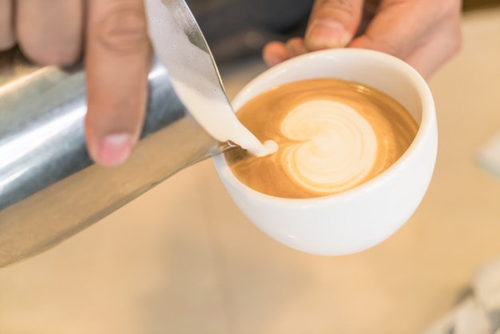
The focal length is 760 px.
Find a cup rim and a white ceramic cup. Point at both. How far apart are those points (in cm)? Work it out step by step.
Cup rim: pixel (371, 182), depth ≈ 31.7 cm
White ceramic cup: pixel (364, 199), depth ≈ 31.7 cm
Gap in the image plane ≈ 0.7 cm
Depth gap = 31.7 − 31.7 = 0.0 cm
Straight-line distance = √(gap in the image plane² + depth gap²) = √(0.7² + 0.0²) = 0.7 cm
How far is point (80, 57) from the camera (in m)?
0.297
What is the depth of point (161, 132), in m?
0.306
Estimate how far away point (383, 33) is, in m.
0.445
